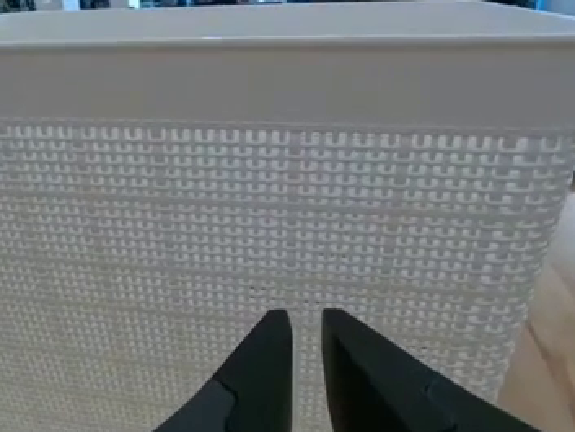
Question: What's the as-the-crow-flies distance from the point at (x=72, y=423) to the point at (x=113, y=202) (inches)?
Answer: 4.4

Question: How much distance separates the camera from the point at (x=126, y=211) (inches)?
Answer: 6.2

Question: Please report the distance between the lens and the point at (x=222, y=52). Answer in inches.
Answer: 5.2

